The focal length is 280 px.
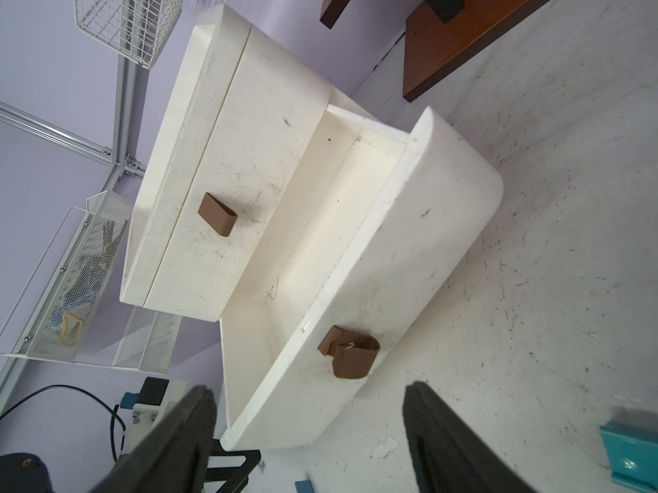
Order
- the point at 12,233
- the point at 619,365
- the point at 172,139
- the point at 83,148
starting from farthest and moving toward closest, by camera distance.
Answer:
the point at 83,148, the point at 12,233, the point at 172,139, the point at 619,365

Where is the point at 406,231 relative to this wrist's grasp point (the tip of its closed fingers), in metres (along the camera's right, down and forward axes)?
(0.051, -0.057, 0.066)

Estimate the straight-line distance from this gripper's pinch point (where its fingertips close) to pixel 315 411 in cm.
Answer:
14.0

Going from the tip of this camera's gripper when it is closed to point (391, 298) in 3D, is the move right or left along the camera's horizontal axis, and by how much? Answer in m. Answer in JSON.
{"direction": "right", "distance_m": 0.047}

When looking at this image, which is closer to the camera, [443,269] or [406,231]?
[406,231]

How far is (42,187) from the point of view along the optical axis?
1.948 ft

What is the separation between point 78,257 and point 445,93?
2.224 ft

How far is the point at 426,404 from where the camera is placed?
0.08 metres

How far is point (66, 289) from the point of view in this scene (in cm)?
51.8

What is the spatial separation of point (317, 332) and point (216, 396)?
649mm

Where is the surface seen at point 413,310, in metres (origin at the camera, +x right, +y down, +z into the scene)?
(0.057, 0.041, 0.198)

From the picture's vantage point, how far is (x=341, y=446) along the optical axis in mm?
316

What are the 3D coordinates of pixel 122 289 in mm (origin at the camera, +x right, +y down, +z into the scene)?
(-208, 41, 262)

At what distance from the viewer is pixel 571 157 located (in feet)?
0.75

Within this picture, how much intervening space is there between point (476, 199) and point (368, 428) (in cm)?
24.2

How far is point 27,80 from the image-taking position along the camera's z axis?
0.52 m

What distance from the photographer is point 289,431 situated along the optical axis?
21.8 centimetres

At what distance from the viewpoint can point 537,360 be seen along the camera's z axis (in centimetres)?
20.7

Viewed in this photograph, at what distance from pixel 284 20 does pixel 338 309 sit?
465 millimetres

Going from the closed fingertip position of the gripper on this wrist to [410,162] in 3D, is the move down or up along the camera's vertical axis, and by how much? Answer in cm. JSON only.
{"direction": "up", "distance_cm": 9.0}

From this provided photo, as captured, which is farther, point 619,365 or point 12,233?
point 12,233

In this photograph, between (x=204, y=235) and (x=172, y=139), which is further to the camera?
(x=172, y=139)

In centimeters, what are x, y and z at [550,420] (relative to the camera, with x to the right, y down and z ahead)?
(14.1, 10.4, 19.2)

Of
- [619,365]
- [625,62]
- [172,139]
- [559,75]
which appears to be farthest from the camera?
[172,139]

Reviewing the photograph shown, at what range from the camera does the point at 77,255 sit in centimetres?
49.3

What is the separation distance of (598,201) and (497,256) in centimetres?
7.0

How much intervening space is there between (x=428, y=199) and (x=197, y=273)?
221mm
